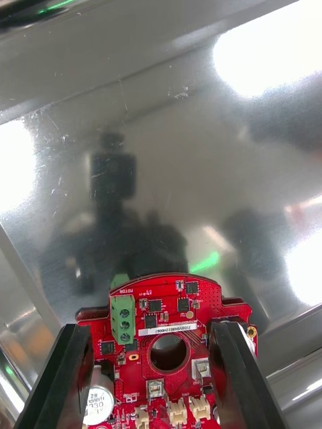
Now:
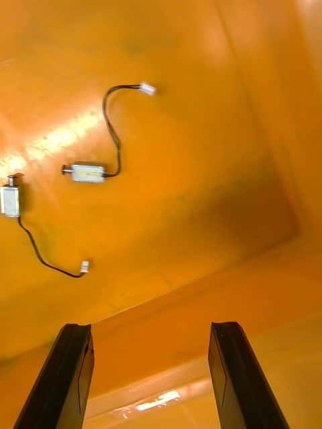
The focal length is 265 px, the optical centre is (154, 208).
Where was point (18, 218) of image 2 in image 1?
out of view
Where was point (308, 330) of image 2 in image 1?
out of view
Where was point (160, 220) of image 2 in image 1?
out of view
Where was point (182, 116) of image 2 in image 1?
out of view
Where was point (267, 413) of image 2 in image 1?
on the gripper
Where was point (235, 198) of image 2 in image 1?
out of view
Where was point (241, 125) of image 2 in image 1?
out of view
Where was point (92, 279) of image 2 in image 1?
out of view
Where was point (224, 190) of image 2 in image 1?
out of view
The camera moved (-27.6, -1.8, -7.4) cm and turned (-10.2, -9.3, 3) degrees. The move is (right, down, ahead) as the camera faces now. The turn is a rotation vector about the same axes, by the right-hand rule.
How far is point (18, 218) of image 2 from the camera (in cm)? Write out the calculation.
In image 1: out of view, so can't triangulate
Depth by eye: about 19.4 cm
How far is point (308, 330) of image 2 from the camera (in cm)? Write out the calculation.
In image 1: out of view, so can't triangulate
Depth by eye: about 14.5 cm
